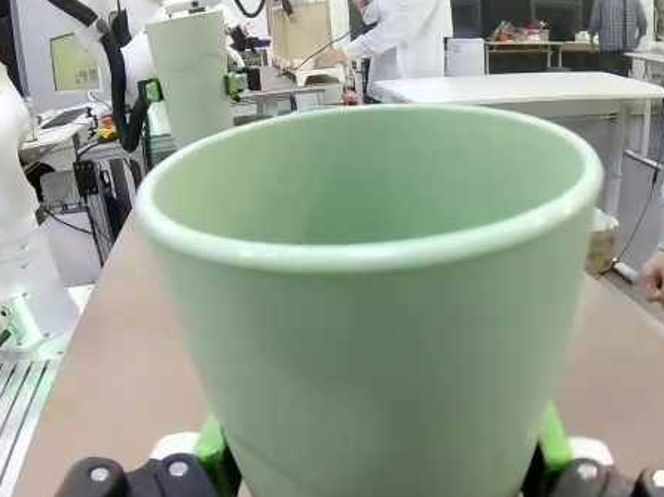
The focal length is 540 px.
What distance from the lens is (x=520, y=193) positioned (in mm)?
99

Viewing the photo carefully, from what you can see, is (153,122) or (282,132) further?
(153,122)

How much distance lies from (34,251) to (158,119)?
1607mm

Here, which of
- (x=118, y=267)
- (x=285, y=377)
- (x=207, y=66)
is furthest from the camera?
(x=118, y=267)

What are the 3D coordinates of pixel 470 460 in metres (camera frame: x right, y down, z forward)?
(0.021, 0.032, 0.075)

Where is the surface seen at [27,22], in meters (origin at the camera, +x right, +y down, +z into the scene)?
(-3.169, -2.284, 4.537)

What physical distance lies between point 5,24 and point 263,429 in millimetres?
5782

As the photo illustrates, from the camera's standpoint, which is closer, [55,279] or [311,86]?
[55,279]

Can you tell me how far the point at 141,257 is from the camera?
738 mm

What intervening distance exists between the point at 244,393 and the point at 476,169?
0.07 metres

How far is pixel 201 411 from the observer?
43.6cm

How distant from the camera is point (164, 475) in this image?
0.09m

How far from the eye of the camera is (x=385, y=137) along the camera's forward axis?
11.8 centimetres

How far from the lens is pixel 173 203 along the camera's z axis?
0.09m

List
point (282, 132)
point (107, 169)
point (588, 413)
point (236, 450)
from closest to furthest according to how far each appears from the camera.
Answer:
point (236, 450)
point (282, 132)
point (588, 413)
point (107, 169)

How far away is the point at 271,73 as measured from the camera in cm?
230.4

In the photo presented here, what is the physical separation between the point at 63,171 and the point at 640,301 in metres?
2.68

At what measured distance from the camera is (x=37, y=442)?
0.40 metres

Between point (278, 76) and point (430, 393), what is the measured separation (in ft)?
7.75

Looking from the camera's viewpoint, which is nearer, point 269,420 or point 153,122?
point 269,420

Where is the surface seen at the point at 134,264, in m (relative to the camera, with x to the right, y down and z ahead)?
(-0.277, 0.025, 0.715)

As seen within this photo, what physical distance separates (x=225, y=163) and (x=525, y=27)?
266.10 inches

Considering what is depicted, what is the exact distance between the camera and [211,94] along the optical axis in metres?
0.55
